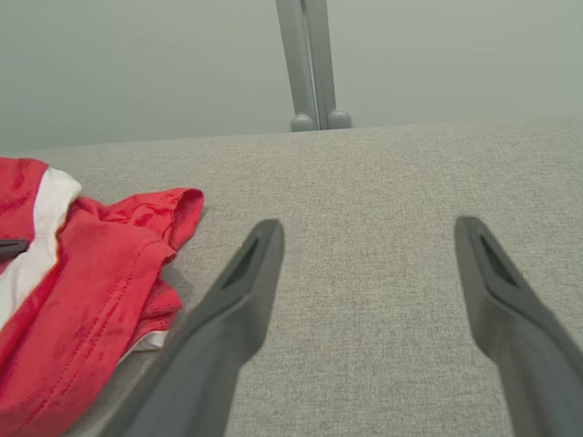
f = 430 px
Compute the norm of the vector from point 158,25 to point 339,104.
a: 21.1 inches b: 11.3 inches
b
Point 388,353 is less than 11 inches from camera, true?
a: No b: Yes
b
What is the depth value of point 449,40?
a: 23.7 inches b: 15.8 inches
a
Any idea how far point 388,353 is from point 221,2?
a: 37.4 inches b: 22.1 inches
b
dist point 216,132 to point 449,40?
a: 15.7 inches b: 9.6 inches
a
